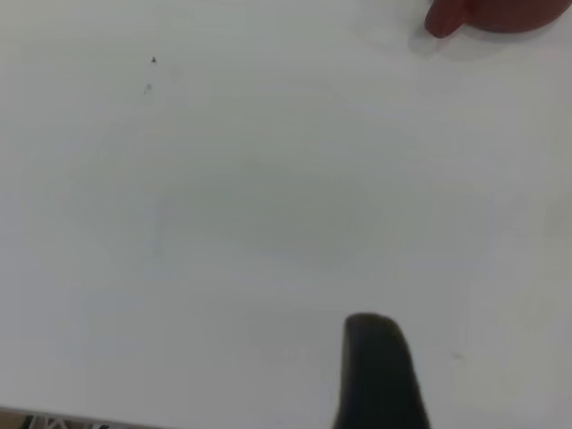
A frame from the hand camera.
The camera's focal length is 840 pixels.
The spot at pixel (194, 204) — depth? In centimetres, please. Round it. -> 51 cm.
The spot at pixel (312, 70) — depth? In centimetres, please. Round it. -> 55 cm.
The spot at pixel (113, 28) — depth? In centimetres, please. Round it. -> 56 cm.
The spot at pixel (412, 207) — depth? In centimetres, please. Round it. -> 52 cm.
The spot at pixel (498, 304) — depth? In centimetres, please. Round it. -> 50 cm.
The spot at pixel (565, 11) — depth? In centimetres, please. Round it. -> 58 cm.
